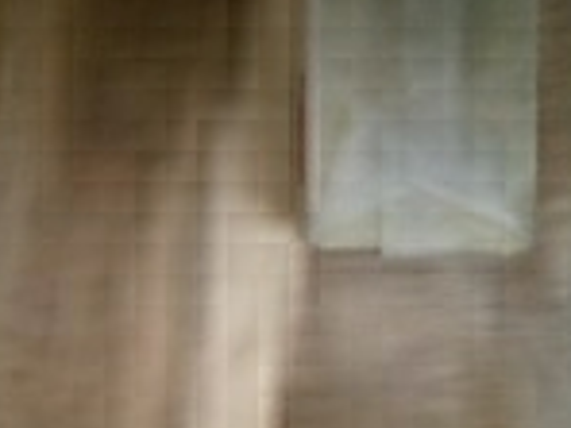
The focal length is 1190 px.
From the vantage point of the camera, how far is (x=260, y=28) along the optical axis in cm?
22.4

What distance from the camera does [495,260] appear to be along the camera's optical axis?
0.727ft

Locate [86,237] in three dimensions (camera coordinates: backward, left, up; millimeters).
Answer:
(-227, 38, -4)

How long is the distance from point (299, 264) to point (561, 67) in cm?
5.9

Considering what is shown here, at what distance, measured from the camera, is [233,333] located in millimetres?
226

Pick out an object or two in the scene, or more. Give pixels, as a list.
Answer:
- butter [422, 71]

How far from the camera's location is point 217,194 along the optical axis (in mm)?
225

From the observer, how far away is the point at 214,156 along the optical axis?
8.87 inches

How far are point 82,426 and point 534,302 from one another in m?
0.088

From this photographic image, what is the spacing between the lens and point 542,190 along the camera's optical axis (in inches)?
8.70

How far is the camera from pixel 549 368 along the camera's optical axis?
8.73 inches

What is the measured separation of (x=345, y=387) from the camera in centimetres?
22.4

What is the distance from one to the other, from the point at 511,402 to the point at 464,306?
0.76 inches

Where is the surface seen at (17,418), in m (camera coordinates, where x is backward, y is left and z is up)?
(-0.229, 0.052, -0.040)

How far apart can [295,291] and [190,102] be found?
41 millimetres
